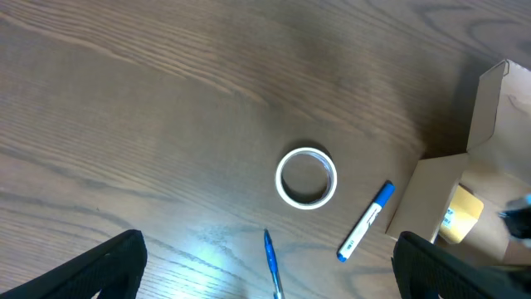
Relative to my fingers, the blue pen seen at (x=362, y=227) is on my right.
Relative to my fingers, the white tape roll seen at (x=304, y=150) is on my right.
Measured along the approach axis, the fingertips are short of the blue pen seen at (x=362, y=227) by 24.2 centimetres.
Along the gripper's pointing direction, the white tape roll seen at (x=304, y=150) lies ahead of the fingertips by 29.5 centimetres.
